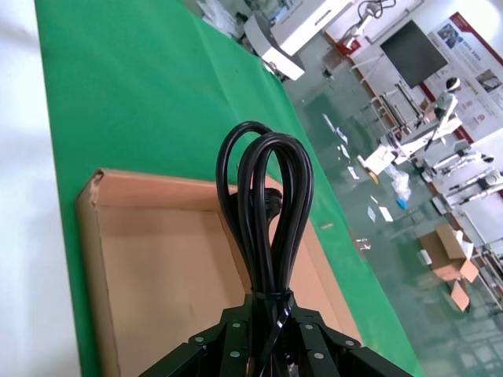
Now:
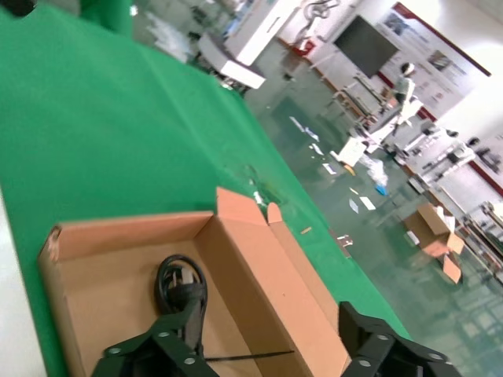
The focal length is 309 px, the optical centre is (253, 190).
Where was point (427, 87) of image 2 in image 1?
[470, 107]
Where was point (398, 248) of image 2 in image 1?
[409, 265]
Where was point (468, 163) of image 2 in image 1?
[499, 192]
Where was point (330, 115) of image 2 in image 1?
[363, 120]
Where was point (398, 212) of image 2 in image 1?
[415, 229]
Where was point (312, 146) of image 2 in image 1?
[340, 147]
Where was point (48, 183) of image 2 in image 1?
[93, 131]
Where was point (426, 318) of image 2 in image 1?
[424, 339]
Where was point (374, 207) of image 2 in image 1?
[392, 219]
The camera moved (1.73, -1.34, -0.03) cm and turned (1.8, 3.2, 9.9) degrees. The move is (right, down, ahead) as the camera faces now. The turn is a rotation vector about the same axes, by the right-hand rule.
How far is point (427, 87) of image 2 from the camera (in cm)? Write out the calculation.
Same point in image 1: (470, 107)
Lens distortion: small
Without the rotation = (470, 107) rotated by (-1.8, -3.2, -9.9) degrees = (428, 87)
Disparity in x = 428 - 427 = 1 px, too small to triangulate
Depth ≈ 573.8 cm
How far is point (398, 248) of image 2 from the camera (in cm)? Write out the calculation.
Same point in image 1: (409, 265)
Lens distortion: small
Without the rotation = (409, 265) rotated by (-1.8, -3.2, -9.9) degrees = (400, 247)
Disparity in x = 400 - 398 = 2 px, too small to triangulate
Depth ≈ 330.1 cm
